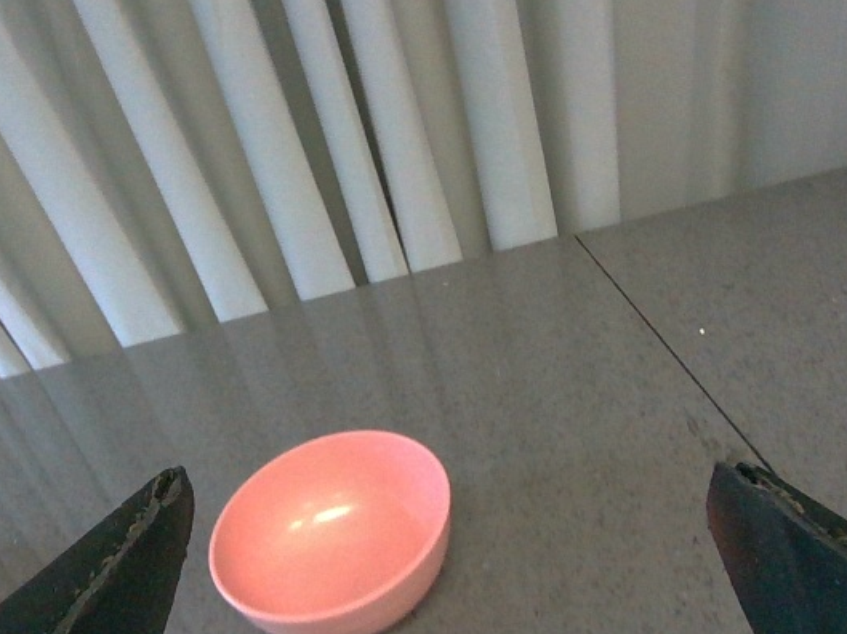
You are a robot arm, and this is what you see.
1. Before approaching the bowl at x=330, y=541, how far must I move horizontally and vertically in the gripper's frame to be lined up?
Left: 3.8 centimetres, down: 23.5 centimetres
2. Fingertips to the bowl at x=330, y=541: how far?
Approximately 31.1 centimetres
